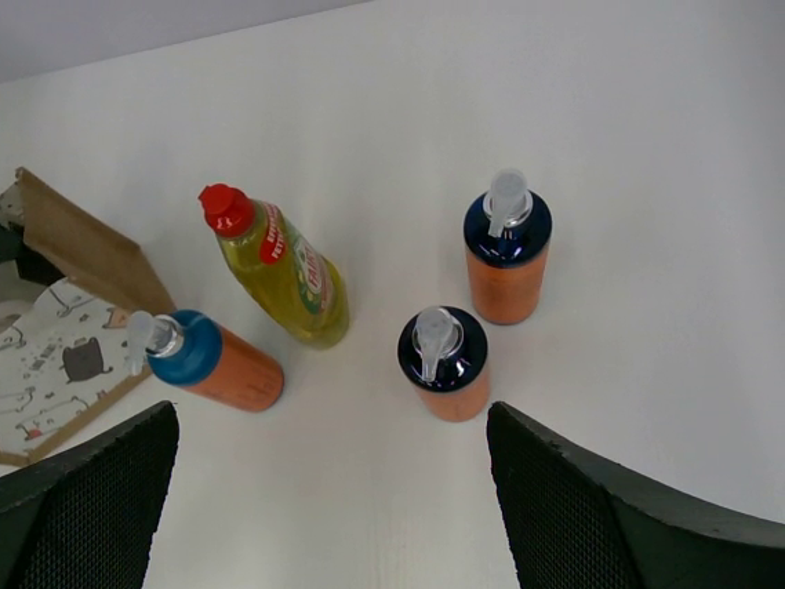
Set the gripper width for the red cap at (228, 210): how wide is it? A rough figure will do.
=> 3cm
In three-dimensional space, how far apart are the red cap at (228, 210) and the yellow bottle at (286, 276)? A rough figure will do.
=> 7cm
Which object has the greater depth, the red cap at (228, 210) or the yellow bottle at (286, 276)?
=> the yellow bottle
